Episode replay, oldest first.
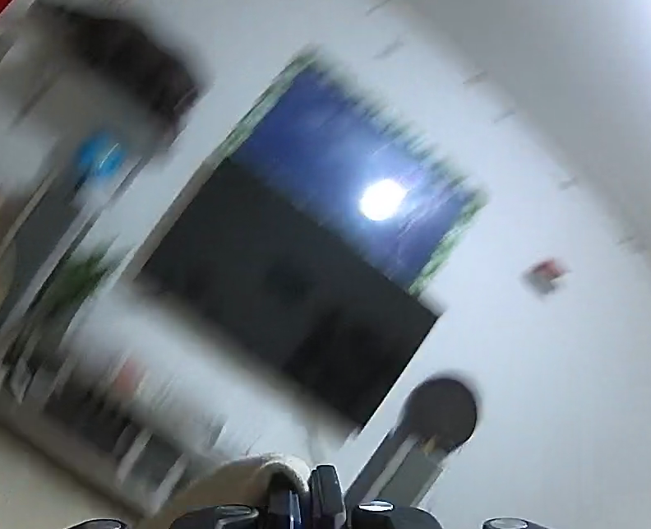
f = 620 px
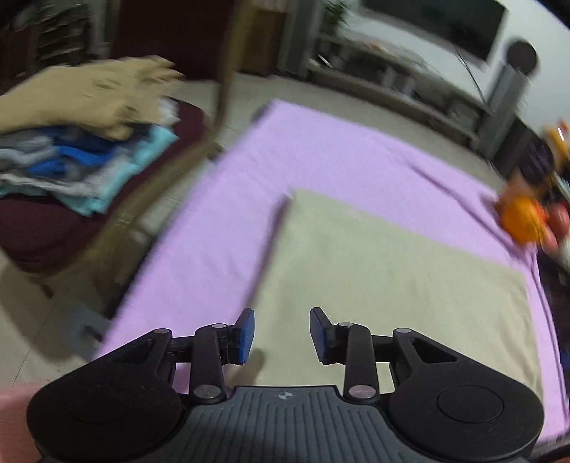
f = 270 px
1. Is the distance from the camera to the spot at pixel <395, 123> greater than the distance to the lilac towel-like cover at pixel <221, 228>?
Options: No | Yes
Yes
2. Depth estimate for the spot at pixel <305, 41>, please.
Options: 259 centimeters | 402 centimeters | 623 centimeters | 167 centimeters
167 centimeters
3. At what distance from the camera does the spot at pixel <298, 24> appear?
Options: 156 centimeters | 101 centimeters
156 centimeters
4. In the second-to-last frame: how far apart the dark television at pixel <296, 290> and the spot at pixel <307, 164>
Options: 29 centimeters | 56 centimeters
56 centimeters
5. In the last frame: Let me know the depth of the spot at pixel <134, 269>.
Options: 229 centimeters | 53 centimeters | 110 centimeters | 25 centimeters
25 centimeters
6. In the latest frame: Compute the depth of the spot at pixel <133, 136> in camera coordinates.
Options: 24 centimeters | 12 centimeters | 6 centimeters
24 centimeters
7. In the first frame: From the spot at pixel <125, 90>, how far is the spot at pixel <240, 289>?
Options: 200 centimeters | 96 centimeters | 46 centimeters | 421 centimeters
96 centimeters
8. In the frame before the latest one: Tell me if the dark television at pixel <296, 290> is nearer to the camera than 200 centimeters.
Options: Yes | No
No
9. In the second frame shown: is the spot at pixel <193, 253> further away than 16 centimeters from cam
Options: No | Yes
Yes
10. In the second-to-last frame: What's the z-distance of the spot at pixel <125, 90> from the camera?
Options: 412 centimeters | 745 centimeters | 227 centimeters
227 centimeters
